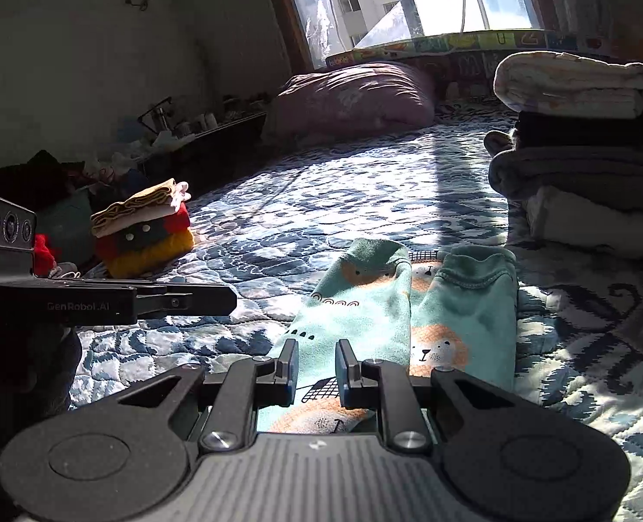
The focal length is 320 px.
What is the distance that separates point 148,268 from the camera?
20.33 inches

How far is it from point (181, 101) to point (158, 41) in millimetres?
520

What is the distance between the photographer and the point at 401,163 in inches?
28.46

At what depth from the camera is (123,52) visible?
1404 mm

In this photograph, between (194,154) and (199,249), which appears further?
(194,154)

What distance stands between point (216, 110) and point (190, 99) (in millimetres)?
230

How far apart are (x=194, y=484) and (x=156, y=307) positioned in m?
0.124

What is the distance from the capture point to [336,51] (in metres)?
1.538

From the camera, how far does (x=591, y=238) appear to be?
24.9cm

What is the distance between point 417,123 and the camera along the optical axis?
1090 mm

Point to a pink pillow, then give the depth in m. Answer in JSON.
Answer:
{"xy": [350, 98], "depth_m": 1.102}

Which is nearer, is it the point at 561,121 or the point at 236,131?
the point at 561,121

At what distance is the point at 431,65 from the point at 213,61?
150.0 cm

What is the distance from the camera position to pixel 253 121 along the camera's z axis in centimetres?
163.8

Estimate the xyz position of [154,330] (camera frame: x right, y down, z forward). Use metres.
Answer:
(-0.197, 0.082, 0.340)

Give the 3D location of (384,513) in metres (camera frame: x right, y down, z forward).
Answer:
(0.010, 0.039, 0.038)

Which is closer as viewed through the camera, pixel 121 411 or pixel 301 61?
pixel 121 411

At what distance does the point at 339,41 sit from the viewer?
1494mm
